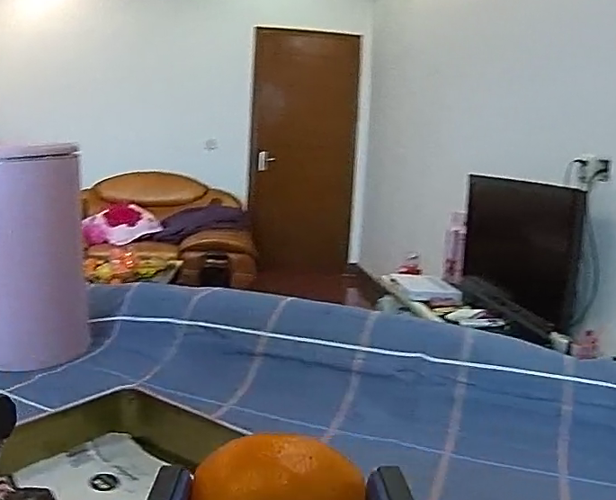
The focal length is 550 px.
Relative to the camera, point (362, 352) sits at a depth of 46.0 cm.
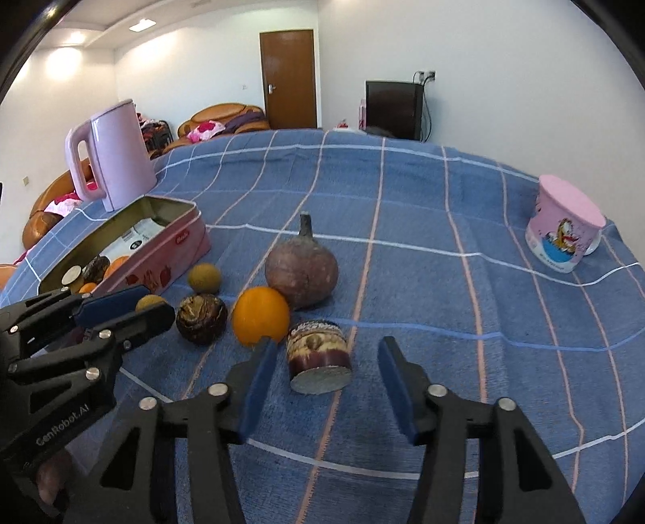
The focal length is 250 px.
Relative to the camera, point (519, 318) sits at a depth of 15.4 cm.
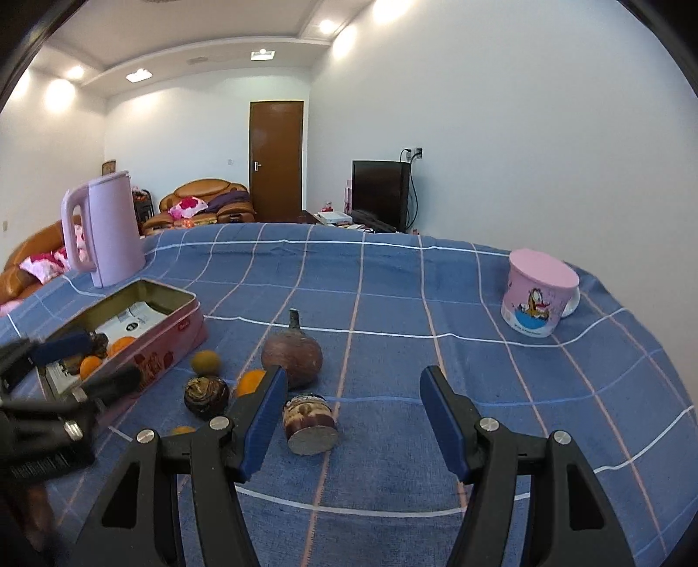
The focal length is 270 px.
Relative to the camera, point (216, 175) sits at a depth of 344.9 cm.
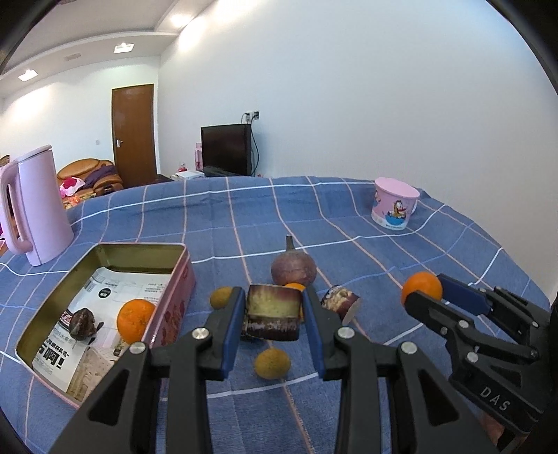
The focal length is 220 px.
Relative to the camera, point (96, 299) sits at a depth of 18.6 cm.
